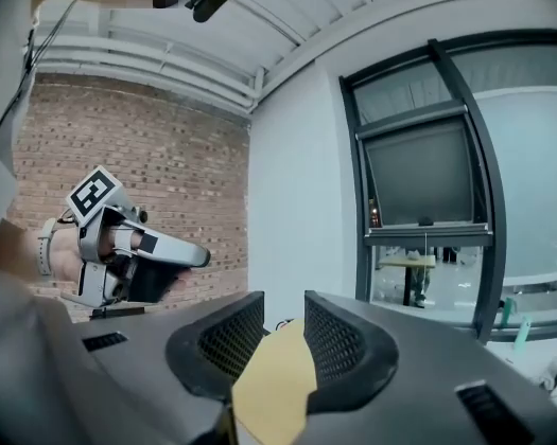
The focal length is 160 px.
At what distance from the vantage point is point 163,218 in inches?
49.76

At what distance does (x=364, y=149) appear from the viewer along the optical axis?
3.678 ft

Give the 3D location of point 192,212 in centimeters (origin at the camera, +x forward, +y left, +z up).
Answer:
(143.6, 82.7, 9.0)

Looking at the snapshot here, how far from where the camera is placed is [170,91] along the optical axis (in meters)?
1.169

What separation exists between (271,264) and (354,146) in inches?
49.26

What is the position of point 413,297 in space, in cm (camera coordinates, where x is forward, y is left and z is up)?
(143.9, -154.6, -88.8)

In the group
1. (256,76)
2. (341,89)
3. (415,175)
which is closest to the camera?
(415,175)

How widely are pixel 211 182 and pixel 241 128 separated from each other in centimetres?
80.6

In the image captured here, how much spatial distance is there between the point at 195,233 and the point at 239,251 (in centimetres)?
52.6

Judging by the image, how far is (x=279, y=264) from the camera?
1.387 meters

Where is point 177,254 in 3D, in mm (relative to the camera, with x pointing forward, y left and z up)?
(149, 103, -34)

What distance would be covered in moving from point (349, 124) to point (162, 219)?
71.40 inches

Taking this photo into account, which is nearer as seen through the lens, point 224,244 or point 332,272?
point 332,272

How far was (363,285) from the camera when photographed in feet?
3.750

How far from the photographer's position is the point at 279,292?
1.389m

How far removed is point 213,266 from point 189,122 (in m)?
1.519

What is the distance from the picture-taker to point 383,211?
1.220 metres

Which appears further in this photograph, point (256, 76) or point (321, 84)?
point (256, 76)

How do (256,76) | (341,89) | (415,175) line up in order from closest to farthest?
(415,175) < (341,89) < (256,76)

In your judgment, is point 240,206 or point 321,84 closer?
point 321,84

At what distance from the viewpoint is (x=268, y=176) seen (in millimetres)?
1525

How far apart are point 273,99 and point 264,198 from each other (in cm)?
115.5

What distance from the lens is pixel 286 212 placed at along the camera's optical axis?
1333mm
